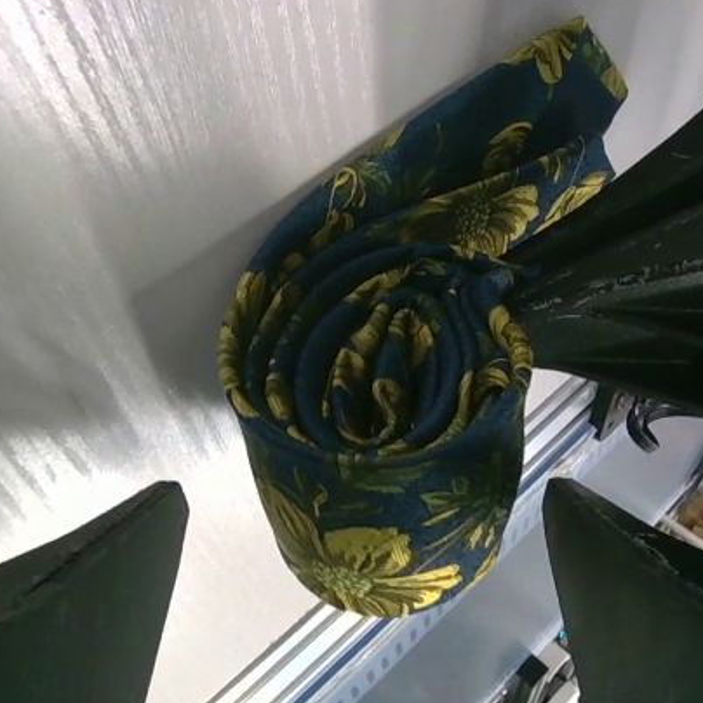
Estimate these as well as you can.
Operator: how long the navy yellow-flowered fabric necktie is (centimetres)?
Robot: 12.3
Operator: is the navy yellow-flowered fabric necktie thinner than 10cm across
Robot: Yes.
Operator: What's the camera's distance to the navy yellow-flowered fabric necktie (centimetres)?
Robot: 13.7
